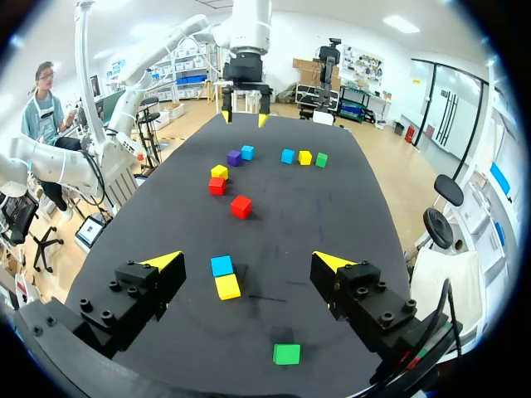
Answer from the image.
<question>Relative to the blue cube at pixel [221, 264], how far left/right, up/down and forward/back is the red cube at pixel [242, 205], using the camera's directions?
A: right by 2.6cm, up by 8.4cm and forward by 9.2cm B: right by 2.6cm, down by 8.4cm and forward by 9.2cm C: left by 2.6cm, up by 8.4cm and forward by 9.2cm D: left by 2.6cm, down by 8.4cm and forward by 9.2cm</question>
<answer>A</answer>
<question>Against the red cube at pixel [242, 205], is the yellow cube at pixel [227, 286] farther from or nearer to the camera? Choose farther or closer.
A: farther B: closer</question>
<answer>B</answer>
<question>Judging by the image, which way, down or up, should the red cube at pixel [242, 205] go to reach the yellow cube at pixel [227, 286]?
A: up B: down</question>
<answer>B</answer>
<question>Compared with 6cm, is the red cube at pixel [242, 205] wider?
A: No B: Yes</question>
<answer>A</answer>
